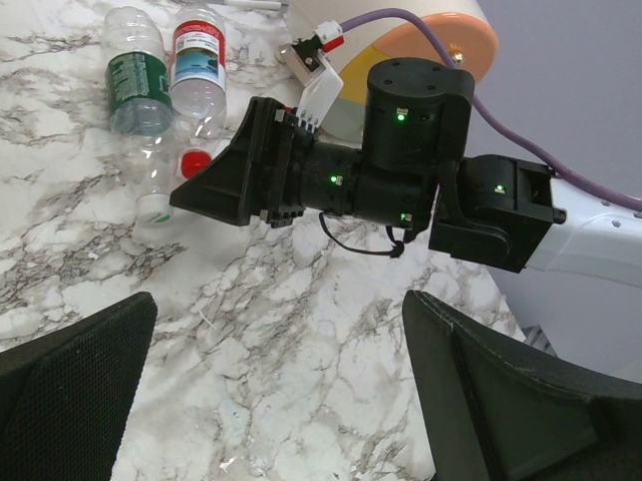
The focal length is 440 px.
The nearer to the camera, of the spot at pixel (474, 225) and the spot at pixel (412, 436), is the spot at pixel (474, 225).
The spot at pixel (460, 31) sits 0.511 meters from the camera.
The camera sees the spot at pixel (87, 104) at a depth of 0.432 meters.
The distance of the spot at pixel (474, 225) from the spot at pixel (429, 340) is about 0.204 meters.
